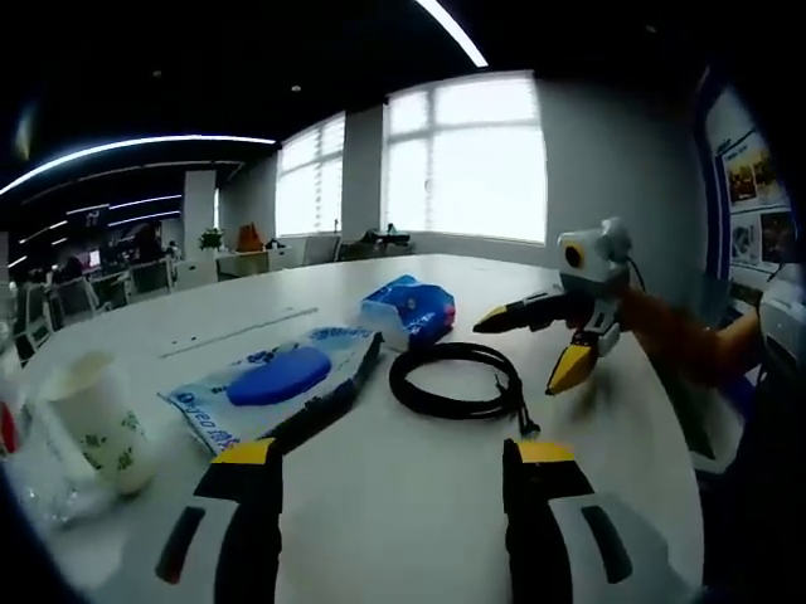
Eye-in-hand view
[request] How wide should I open the fingers to get around the small blue packet @ 409,311, in meters? Leave out the unit.
[reply] 0.102
[request] Find the distance between the small blue packet @ 409,311 and the camera. I need it in meters. Leave out the unit.
[reply] 0.337
